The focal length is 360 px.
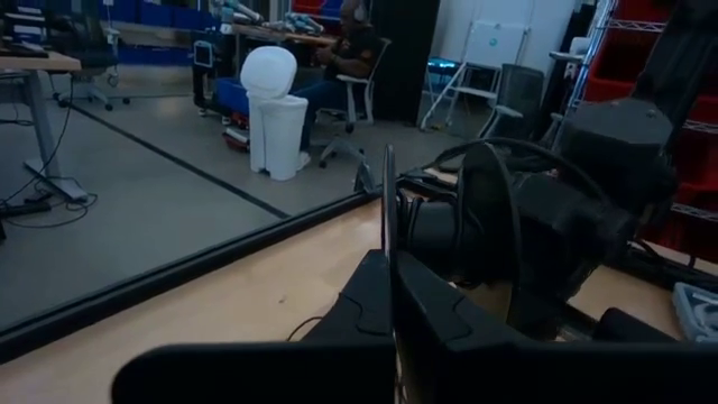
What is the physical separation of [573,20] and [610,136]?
4179mm

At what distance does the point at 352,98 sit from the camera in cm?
317.6

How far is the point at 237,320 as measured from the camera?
0.35m

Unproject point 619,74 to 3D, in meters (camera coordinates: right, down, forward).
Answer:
(1.084, -0.547, 1.506)

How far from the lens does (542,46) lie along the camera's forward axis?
3.75 meters

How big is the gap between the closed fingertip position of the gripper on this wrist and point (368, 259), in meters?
0.01

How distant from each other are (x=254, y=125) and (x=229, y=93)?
2.280 ft

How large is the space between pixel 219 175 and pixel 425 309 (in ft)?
8.97

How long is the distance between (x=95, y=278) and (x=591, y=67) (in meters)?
2.23

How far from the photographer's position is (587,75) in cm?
153.0

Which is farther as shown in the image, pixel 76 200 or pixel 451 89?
pixel 451 89

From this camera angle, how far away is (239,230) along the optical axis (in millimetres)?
1959

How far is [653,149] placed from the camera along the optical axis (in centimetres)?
22.8

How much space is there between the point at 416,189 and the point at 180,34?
5.54 m

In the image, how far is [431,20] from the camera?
4172mm

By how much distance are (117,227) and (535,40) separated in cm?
409.0

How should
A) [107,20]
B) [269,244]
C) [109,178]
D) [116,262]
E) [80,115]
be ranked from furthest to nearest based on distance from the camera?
1. [107,20]
2. [80,115]
3. [109,178]
4. [116,262]
5. [269,244]

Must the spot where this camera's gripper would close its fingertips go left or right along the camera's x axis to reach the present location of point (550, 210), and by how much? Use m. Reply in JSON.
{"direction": "right", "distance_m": 0.104}

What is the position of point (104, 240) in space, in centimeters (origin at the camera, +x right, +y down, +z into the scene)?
(-120.5, 16.7, 169.1)

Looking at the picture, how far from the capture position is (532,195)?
9.00 inches

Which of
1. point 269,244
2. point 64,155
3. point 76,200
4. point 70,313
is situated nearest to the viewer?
point 70,313

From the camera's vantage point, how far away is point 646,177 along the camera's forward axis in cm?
23.9

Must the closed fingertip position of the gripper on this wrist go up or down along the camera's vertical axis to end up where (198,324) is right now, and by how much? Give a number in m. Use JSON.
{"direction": "down", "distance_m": 0.092}

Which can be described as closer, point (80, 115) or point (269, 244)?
point (269, 244)

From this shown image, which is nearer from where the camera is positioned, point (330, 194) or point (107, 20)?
point (330, 194)

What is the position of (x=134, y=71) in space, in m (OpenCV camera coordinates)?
(-3.064, -1.806, 4.852)

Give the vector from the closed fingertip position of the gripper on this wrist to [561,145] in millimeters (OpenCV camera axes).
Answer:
(133, -62, 149)
